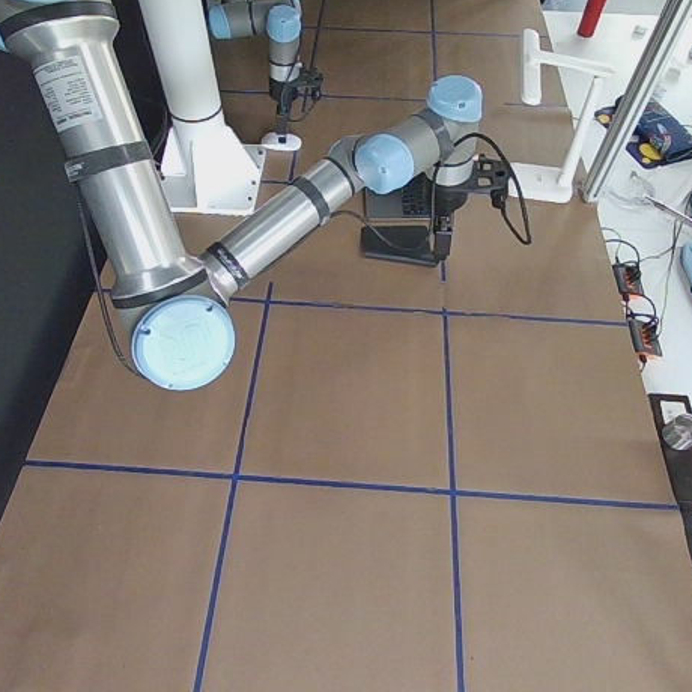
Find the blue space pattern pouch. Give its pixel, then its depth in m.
(658, 139), 1.715 m
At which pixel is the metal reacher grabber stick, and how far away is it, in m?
(638, 190), 1.618 m
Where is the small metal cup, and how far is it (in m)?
(683, 430), 1.082 m
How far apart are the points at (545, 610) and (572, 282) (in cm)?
71.4
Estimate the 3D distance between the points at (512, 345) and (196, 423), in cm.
67.5
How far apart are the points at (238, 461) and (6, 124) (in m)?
0.759
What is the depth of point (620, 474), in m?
1.029
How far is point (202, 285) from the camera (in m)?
0.654
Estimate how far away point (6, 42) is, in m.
0.553
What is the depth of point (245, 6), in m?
1.330
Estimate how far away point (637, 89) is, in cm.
118.7
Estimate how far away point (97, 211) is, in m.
0.612
